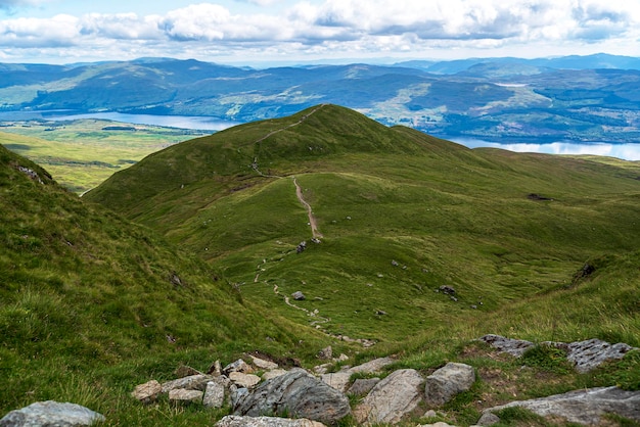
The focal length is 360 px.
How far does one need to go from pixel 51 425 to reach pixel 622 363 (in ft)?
48.9

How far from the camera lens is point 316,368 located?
2052 cm

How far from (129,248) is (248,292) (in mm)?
25561

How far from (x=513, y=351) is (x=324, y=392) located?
8.68 m

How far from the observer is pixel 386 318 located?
46.6 meters

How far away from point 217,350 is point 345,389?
23.7ft

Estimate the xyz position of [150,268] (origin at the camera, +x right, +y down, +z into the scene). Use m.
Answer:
(-12.20, 3.94, 25.97)

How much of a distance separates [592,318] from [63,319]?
25792 millimetres

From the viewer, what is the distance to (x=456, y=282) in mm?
66188

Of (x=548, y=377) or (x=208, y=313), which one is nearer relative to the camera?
(x=548, y=377)

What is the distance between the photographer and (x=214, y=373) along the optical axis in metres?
15.5

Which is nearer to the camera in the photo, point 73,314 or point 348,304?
point 73,314

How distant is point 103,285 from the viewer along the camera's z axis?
783 inches

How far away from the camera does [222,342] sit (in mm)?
21547

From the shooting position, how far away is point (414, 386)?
1266 centimetres

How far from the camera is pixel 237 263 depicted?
218 ft

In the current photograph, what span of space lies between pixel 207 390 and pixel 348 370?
813 centimetres

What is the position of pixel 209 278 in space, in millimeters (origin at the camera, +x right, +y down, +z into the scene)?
(-9954, 5826, 32312)

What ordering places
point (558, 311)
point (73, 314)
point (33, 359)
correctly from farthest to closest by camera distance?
point (558, 311), point (73, 314), point (33, 359)

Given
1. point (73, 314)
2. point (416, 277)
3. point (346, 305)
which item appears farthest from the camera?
point (416, 277)

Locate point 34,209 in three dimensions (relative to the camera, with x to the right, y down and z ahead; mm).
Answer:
(-18116, -227, 22828)

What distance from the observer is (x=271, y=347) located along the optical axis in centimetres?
2247
